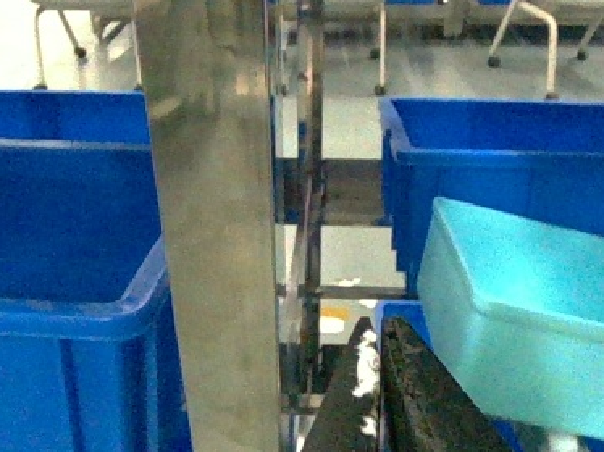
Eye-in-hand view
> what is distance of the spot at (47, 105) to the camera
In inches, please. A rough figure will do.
42 inches
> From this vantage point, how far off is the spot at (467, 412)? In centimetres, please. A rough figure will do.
8 centimetres
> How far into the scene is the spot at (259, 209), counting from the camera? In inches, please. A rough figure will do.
8 inches
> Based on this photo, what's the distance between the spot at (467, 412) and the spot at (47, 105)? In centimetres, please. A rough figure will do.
109 centimetres
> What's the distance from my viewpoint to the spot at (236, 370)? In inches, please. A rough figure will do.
10 inches
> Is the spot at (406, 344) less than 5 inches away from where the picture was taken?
Yes
